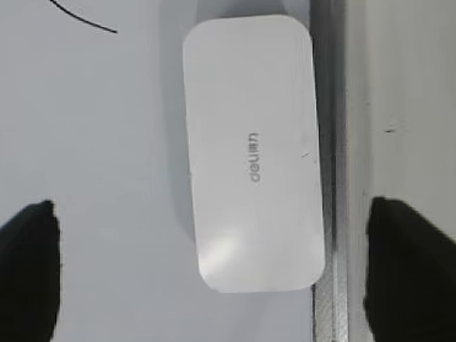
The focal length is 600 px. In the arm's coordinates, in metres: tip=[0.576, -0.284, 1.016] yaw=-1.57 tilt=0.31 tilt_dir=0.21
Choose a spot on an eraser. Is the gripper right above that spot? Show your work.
Eraser: at (253, 152)
Spot straight below the gripper: (226, 128)
Offset right in the image ≈ 0.012 m
Offset up in the image ≈ -0.011 m
Image right, in the arm's axes = (cos(yaw), sin(yaw)) = (cos(-1.57), sin(-1.57)) = (0.001, -1.000)
Image up, in the arm's axes = (-sin(yaw), cos(yaw)) = (1.000, 0.001)
Move = offset right × image right + offset up × image up = 0.012 × (0.001, -1.000) + (-0.011) × (1.000, 0.001) = (-0.011, -0.012) m
Target = tip + move = (0.576, -0.284) + (-0.011, -0.012) = (0.565, -0.296) m
Length of the move = √((-0.011)² + (-0.012)²) = 0.016 m
Lined up (within 0.02 m)? 0.016 < 0.02, so yes
